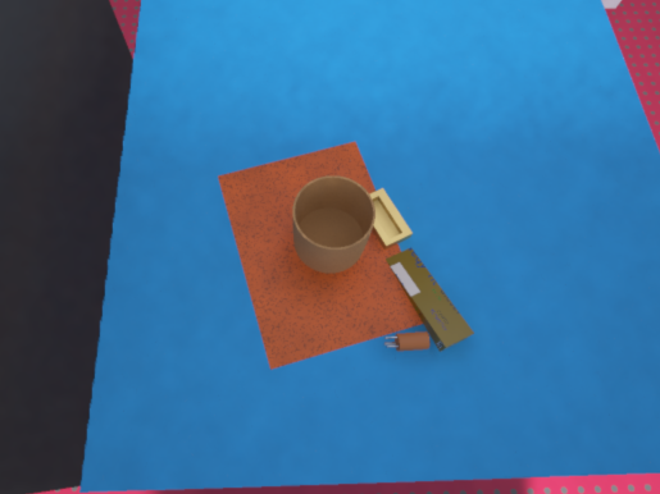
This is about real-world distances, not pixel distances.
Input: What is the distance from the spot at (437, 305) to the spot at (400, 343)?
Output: approximately 85 mm
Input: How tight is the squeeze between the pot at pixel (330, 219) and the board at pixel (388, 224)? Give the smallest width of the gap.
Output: approximately 13 mm
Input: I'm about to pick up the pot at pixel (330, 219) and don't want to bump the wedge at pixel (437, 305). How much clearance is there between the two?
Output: approximately 38 mm
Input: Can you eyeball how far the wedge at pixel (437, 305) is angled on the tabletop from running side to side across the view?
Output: approximately 63°
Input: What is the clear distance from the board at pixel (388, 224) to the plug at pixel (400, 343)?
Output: approximately 140 mm
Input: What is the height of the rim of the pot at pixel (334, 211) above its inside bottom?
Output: approximately 96 mm
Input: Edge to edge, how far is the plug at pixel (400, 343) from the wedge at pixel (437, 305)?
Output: approximately 8 mm
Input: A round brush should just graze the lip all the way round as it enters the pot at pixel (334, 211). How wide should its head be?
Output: approximately 113 mm
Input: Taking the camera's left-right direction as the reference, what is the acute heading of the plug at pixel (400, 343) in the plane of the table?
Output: approximately 6°
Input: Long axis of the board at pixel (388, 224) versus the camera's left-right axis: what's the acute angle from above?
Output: approximately 62°
